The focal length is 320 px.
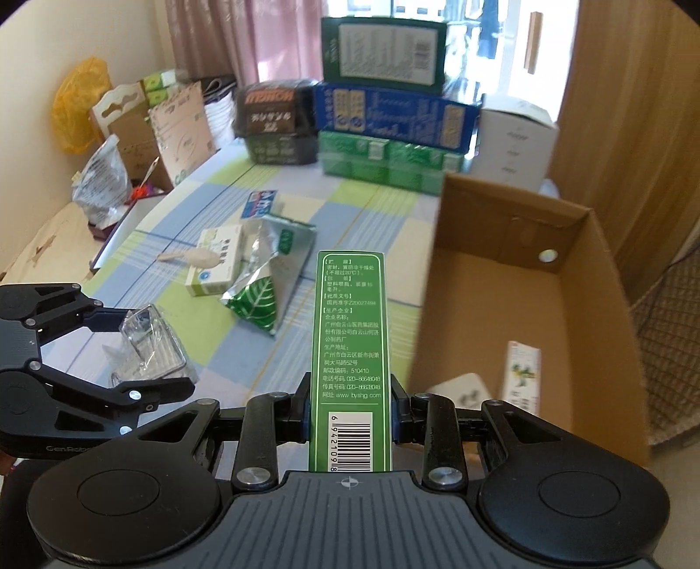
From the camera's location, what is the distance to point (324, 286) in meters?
0.126

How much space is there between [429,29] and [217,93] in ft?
4.430

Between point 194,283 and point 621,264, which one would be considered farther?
point 621,264

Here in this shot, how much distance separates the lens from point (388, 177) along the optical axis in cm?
56.5

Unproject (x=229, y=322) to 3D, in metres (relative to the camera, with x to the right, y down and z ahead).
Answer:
(-0.155, 0.025, 0.409)

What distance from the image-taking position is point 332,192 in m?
0.580

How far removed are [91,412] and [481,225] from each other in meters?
0.463

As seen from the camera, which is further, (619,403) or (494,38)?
(494,38)

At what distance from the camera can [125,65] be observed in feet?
3.900

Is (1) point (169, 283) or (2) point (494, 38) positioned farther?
(2) point (494, 38)

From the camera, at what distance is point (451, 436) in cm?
7.2

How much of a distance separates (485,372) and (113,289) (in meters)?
0.578

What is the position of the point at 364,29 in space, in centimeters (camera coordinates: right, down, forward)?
(2.4, -41.5, 36.6)

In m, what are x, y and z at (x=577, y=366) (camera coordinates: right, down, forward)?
(0.279, 0.076, 0.324)

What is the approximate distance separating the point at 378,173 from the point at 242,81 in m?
1.369

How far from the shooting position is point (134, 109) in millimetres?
1058

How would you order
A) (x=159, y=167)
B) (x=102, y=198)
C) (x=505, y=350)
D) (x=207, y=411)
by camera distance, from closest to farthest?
(x=207, y=411) → (x=505, y=350) → (x=102, y=198) → (x=159, y=167)

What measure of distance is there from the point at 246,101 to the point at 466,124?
0.409 m

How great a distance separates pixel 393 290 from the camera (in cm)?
43.4

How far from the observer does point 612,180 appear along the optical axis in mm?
535

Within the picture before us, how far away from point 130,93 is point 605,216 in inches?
76.90

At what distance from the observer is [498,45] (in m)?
1.216

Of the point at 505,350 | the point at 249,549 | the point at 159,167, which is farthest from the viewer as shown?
the point at 159,167
